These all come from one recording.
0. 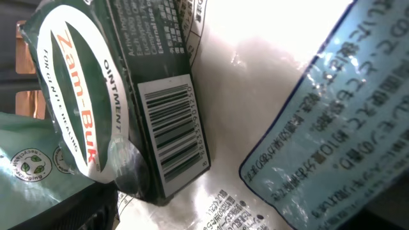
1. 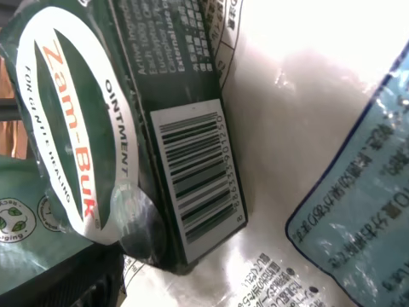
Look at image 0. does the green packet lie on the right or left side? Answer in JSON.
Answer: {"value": "left"}
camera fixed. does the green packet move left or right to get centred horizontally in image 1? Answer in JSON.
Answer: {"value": "right"}
